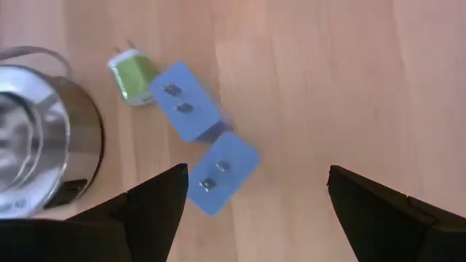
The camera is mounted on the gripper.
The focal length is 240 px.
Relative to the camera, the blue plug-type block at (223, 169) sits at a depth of 6 inches.
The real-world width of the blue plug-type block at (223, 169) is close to 1 inch.
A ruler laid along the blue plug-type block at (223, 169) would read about 2 inches.
